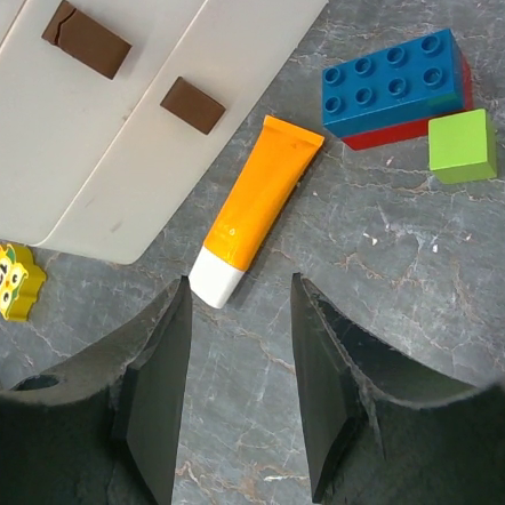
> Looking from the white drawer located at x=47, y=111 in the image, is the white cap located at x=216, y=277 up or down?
Down.
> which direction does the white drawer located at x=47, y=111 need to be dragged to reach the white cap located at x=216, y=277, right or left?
Right.
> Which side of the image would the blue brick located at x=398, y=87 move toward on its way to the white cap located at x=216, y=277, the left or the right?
Left.
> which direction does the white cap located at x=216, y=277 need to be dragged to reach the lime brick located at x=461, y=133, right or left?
Right.
